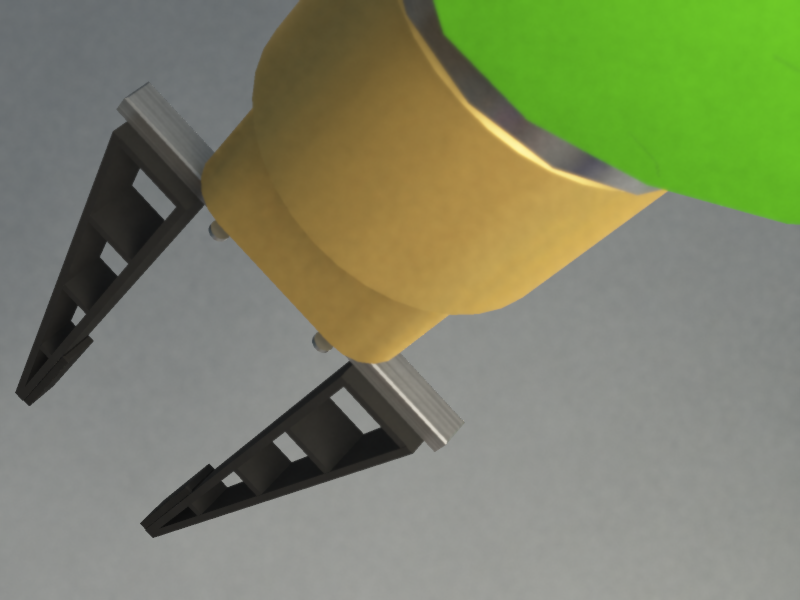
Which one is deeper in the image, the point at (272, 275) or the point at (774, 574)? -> The point at (774, 574).
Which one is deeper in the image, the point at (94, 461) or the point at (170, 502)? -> The point at (94, 461).
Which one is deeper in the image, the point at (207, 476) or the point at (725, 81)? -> The point at (207, 476).
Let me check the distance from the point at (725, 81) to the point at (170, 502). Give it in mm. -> 258 millimeters.
